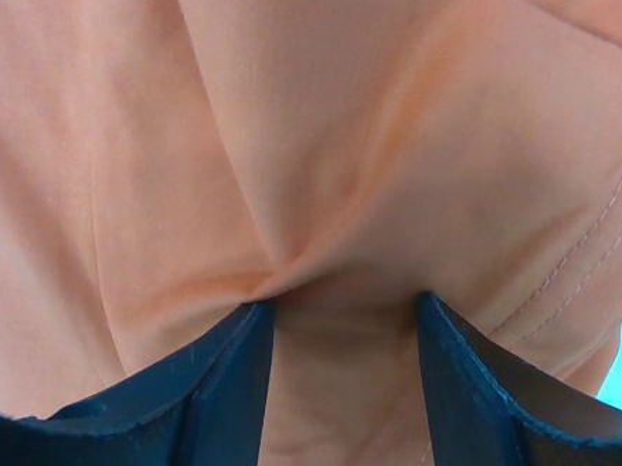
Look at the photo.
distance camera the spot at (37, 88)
15.1 cm

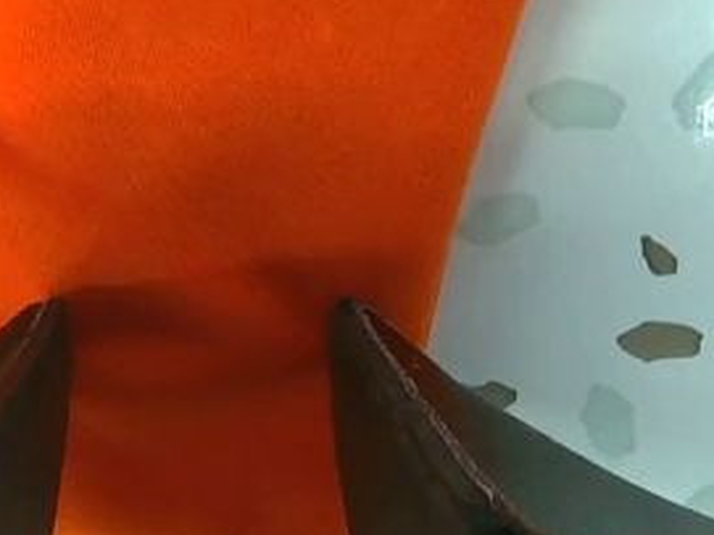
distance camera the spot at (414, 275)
14.8 cm

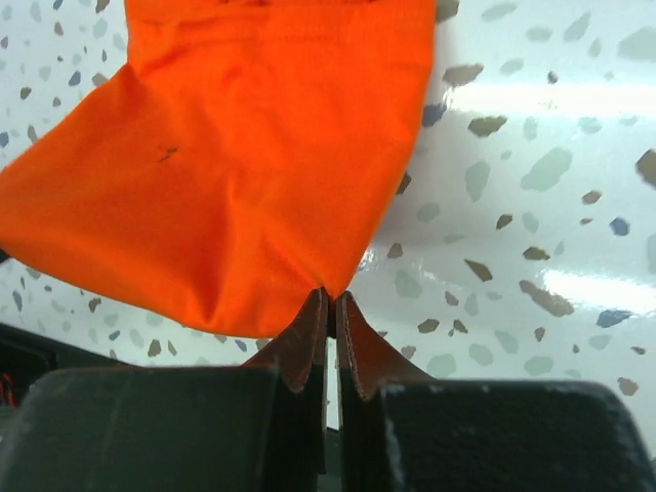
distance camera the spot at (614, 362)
21.8 cm

